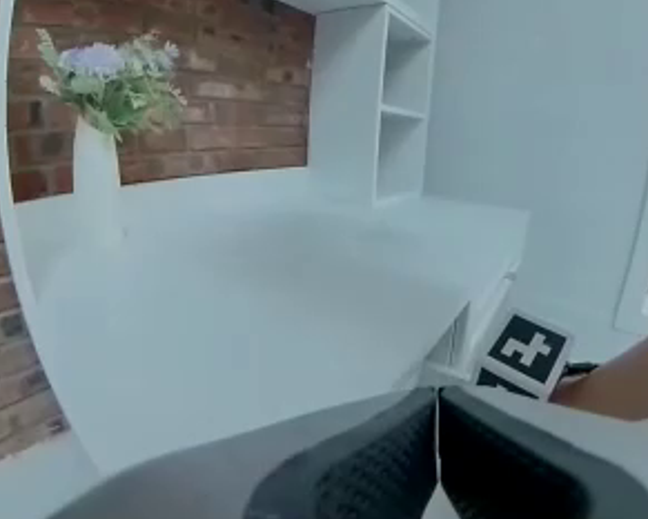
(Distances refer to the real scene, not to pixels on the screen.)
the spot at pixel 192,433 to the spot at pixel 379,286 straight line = 282 millimeters
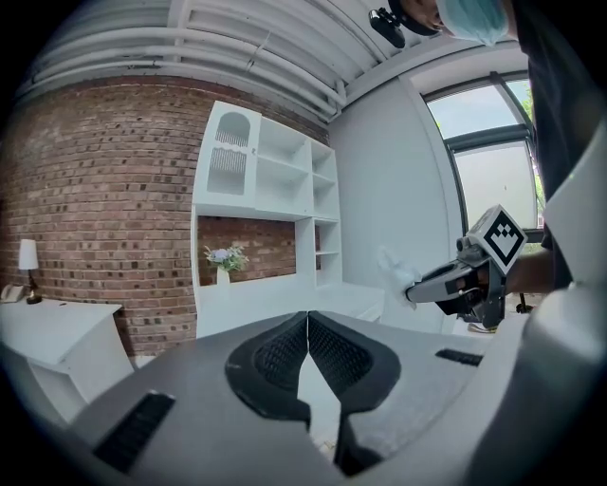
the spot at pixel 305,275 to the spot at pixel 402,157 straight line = 1302 millimeters
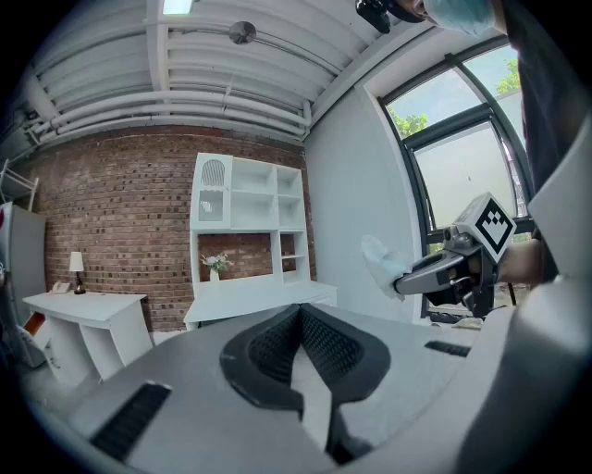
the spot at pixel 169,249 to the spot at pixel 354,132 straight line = 2132 millimeters
